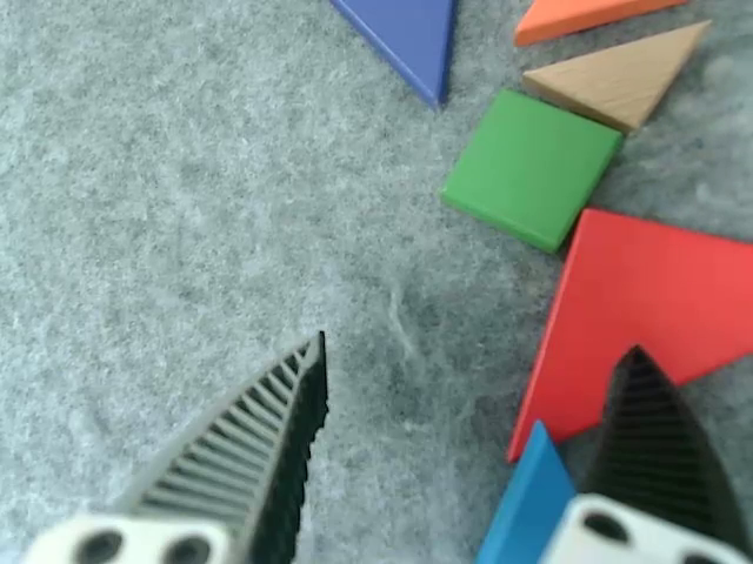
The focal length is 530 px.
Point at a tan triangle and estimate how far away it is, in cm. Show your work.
Location: (615, 85)
Edge pixels: (615, 47), (638, 127)
Apparent size = √((638 - 615)² + (127 - 47)²) = 83 px
Real size ≈ 2.3 cm
Distance = focal length · real size / apparent size = 530 · 2.3 / 83 = 14.7 cm
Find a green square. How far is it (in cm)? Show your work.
Location: (532, 165)
Edge pixels: (502, 227), (559, 109)
Apparent size = √((559 - 502)² + (227 - 109)²) = 131 px
Real size ≈ 3.5 cm
Distance = focal length · real size / apparent size = 530 · 3.5 / 131 = 14.2 cm
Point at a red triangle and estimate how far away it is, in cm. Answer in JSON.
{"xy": [662, 288], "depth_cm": 12.8}
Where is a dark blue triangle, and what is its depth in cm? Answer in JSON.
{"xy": [408, 29], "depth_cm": 15.7}
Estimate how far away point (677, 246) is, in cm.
12.8
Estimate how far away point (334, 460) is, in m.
0.15
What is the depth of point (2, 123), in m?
0.20
